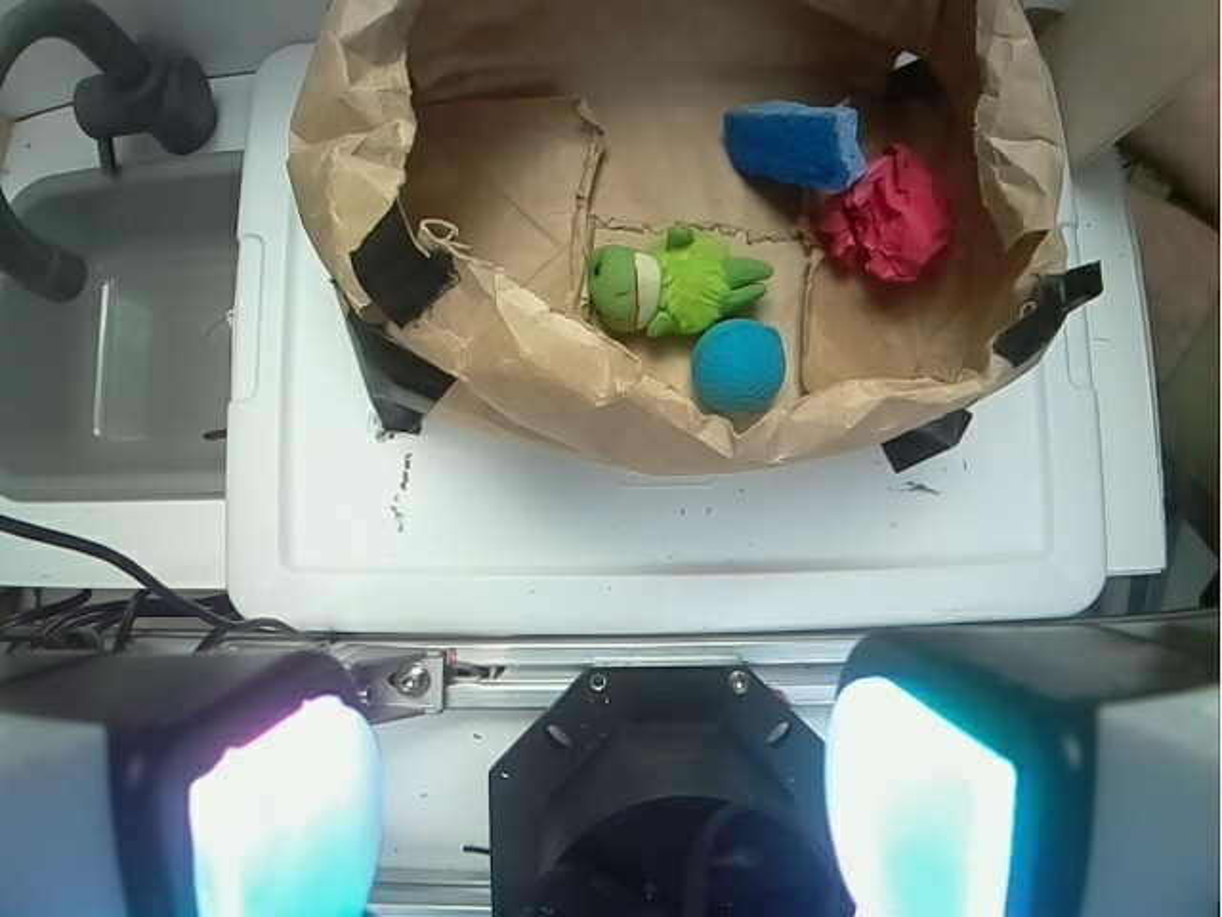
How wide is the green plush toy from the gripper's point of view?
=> 1.8 inches.
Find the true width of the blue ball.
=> 1.5 inches.
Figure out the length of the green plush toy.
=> 2.9 inches.
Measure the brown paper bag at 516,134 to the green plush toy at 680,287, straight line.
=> 4.6 inches.
